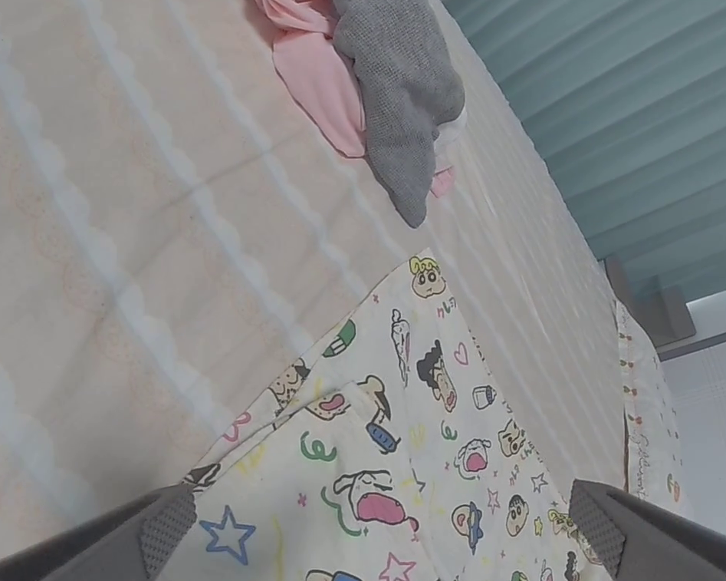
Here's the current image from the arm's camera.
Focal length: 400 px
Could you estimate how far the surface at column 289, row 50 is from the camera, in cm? The depth is 33.2 cm.
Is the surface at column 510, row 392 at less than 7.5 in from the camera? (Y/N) N
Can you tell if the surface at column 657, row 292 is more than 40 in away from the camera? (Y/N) Y
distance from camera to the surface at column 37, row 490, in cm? 12.5 cm, roughly.
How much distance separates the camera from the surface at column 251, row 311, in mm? The depth is 237 mm.
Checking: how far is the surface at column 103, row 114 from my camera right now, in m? It's roughly 0.204 m from the lens.
